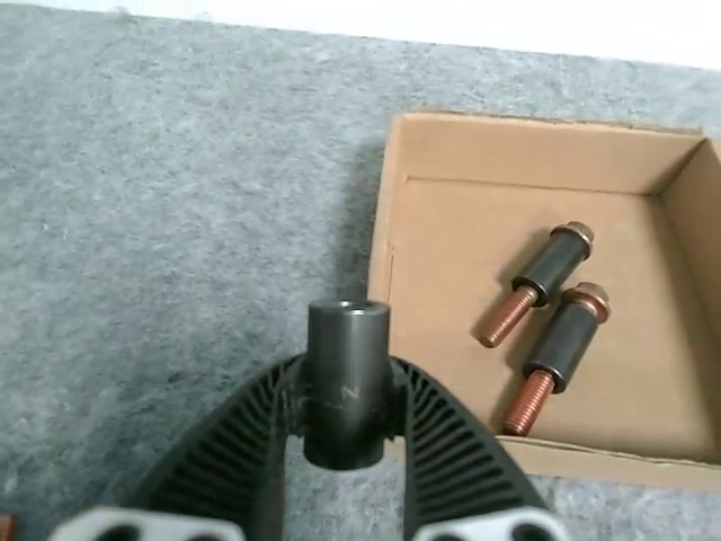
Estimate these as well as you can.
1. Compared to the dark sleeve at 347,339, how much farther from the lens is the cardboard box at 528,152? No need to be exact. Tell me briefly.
Roughly 145 mm.
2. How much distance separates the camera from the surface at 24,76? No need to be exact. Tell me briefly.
Roughly 335 mm from the viewpoint.
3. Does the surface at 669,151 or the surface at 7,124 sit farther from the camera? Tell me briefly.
The surface at 7,124, it's more distant.
